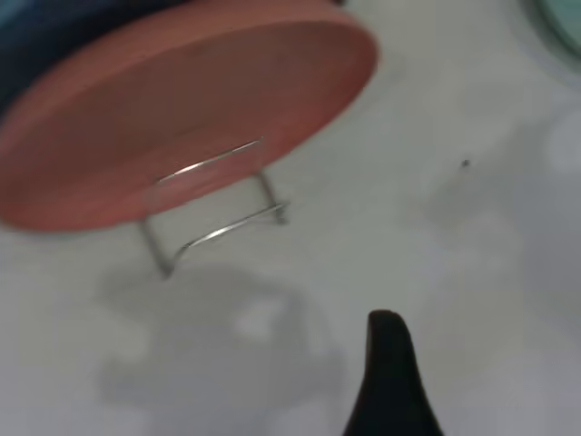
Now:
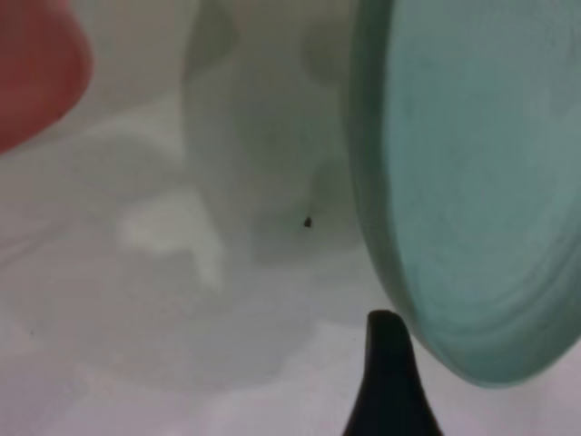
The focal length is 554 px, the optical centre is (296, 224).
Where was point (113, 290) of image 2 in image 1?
[367, 213]
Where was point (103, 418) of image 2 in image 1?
[371, 281]
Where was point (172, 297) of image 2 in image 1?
[397, 216]
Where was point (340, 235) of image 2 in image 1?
[492, 174]
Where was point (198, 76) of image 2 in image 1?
[394, 96]
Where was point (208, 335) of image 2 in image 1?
[420, 237]
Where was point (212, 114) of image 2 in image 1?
[404, 115]
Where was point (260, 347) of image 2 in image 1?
[452, 243]
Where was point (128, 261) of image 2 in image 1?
[372, 198]
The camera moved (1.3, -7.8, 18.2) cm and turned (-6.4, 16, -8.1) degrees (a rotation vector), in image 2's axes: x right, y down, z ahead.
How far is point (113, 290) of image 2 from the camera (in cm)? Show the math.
Match in image 1: (367, 213)
Lens distortion: small
With the camera's turn undone = (367, 213) rotated by (6.4, -16, 8.1) degrees = (217, 150)
Disparity in y = 150 − 290 = -140 px
Pixels from centre = 150 − 224 = -74 px
Depth = (focal length × move down − pixels from centre × move ahead) ÷ disparity = (554 × (-7.8) − (-74) × 18.2) ÷ (-140) = (-4321.2 − (-1346.8)) ÷ (-140) = -2974.4 ÷ (-140) = 21.2 cm
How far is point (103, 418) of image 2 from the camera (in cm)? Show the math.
Match in image 1: (371, 281)
Lens distortion: small
With the camera's turn undone = (371, 281) rotated by (6.4, -16, 8.1) degrees = (211, 218)
Disparity in y = 218 − 418 = -200 px
Pixels from centre = 218 − 224 = -6 px
Depth = (focal length × move down − pixels from centre × move ahead) ÷ disparity = (554 × (-7.8) − (-6) × 18.2) ÷ (-200) = (-4321.2 − (-109.2)) ÷ (-200) = -4212 ÷ (-200) = 21.1 cm
